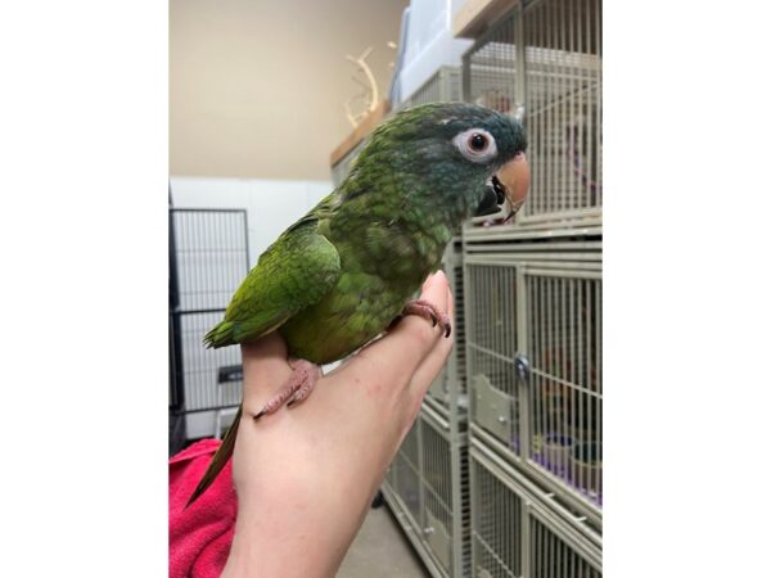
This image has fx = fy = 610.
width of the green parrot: 0.089 m.
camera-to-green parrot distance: 0.325 m.
